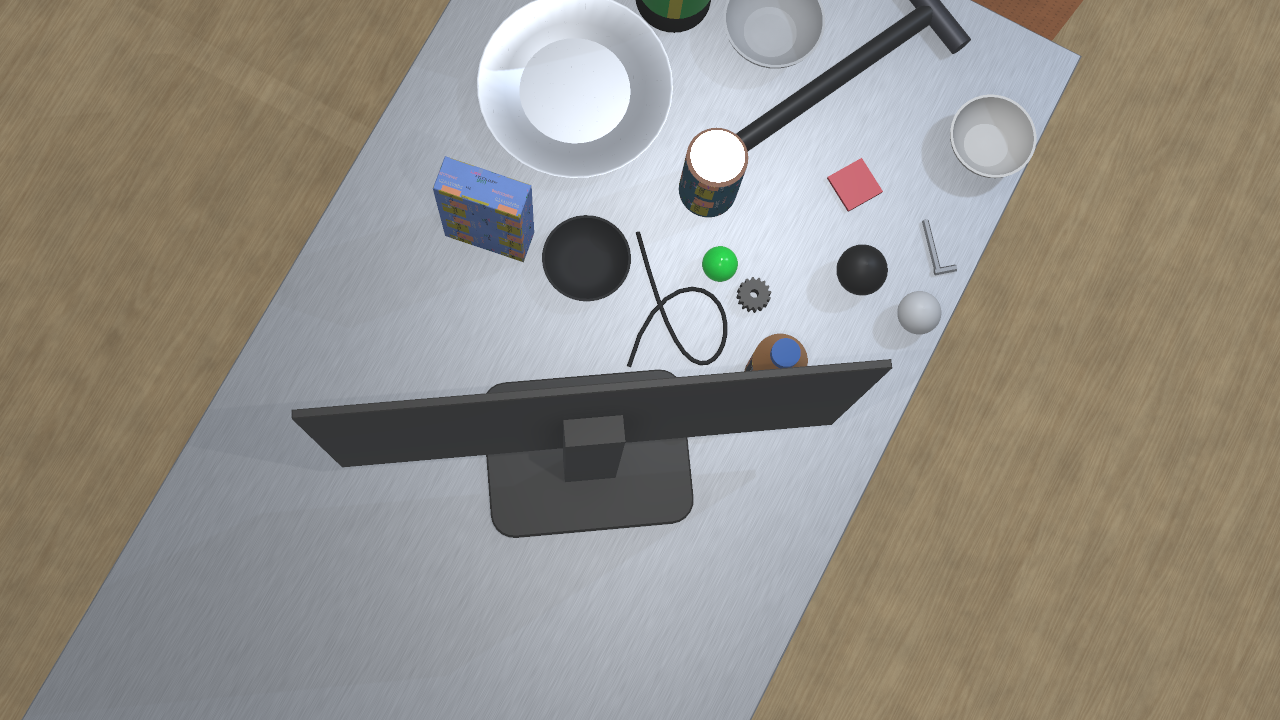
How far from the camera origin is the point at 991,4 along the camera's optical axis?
2428 millimetres

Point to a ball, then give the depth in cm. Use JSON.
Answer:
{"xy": [862, 269], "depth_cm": 174.6}

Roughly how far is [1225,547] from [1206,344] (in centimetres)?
32.3

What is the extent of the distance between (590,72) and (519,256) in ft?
0.776

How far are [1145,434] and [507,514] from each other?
4.048 feet

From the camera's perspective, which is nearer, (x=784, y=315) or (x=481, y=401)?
(x=481, y=401)

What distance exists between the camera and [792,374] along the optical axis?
136.6 centimetres

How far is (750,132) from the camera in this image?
1803 millimetres

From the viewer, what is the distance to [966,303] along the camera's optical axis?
254.8 cm

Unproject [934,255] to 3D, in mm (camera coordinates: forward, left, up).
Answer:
(1804, -332, 118)

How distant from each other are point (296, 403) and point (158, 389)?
0.804 metres

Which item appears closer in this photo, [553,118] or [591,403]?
[591,403]

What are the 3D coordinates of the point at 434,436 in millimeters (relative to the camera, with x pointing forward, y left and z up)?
(1504, 193, -72)

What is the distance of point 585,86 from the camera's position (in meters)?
1.826

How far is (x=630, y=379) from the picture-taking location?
5.764 ft

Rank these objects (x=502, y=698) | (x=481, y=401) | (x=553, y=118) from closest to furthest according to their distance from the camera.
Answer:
(x=481, y=401) < (x=502, y=698) < (x=553, y=118)

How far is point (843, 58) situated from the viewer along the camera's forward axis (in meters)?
1.853

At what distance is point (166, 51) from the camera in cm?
256.6
